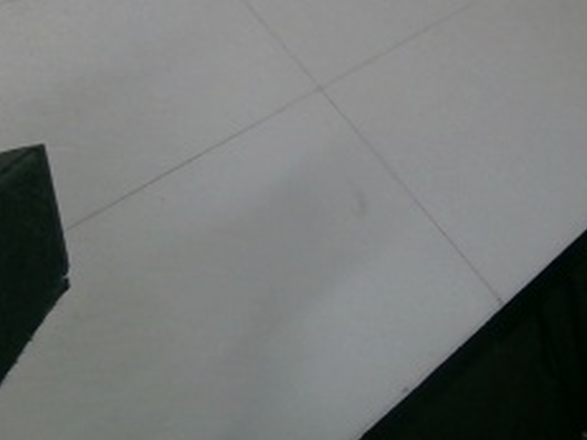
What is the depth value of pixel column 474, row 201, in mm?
About 210 mm from the camera.
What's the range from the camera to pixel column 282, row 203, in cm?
Close to 19.3 cm.
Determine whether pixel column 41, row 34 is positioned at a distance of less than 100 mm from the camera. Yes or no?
no
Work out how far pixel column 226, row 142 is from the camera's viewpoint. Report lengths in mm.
That's 198 mm.
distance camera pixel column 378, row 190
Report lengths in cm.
Pixel column 378, row 190 sits about 20.3 cm away.
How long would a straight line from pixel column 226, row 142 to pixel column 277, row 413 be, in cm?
Approximately 9.4 cm.
